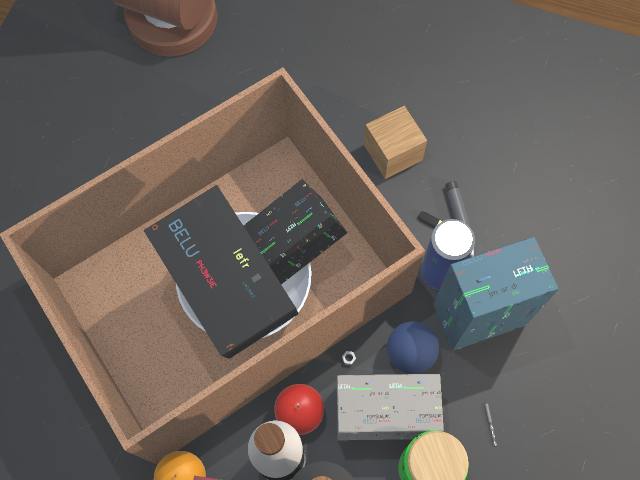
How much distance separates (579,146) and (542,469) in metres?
0.46

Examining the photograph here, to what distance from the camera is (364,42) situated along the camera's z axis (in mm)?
1235

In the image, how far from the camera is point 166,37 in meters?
1.20

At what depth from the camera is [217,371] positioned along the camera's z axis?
105.8 cm

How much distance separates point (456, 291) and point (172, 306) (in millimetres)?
388

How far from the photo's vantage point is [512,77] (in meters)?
1.21

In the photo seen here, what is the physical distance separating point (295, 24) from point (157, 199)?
366 mm

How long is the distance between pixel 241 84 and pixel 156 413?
19.57 inches

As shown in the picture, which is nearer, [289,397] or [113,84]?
[289,397]

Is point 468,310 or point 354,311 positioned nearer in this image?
point 468,310

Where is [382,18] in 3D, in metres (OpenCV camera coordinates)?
(0.097, -0.343, 1.250)

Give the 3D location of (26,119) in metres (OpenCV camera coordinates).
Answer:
(-0.435, -0.178, 1.195)

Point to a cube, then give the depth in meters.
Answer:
(394,142), 1.106 meters

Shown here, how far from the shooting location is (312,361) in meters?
1.06

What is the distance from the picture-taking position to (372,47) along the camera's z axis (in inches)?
48.49

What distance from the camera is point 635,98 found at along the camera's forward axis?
1196 mm

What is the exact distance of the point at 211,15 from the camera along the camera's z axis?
47.87 inches

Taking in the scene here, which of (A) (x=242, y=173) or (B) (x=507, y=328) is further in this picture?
(A) (x=242, y=173)
